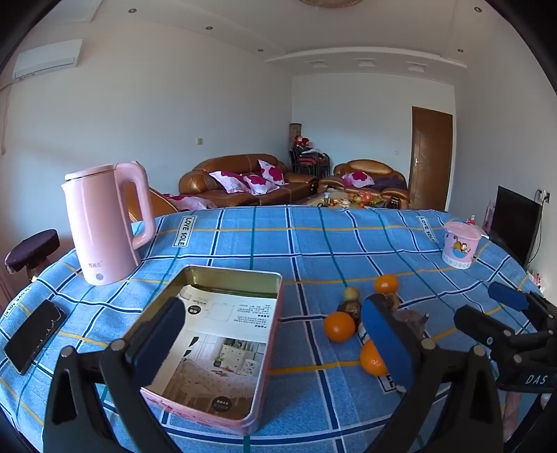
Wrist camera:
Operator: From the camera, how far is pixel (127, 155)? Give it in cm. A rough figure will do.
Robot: About 176 cm
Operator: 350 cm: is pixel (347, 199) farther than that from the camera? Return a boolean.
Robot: False
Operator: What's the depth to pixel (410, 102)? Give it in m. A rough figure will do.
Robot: About 2.84 m
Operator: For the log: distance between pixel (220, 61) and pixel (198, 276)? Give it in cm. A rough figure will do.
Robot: About 342 cm
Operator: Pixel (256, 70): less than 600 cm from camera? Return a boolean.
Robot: True
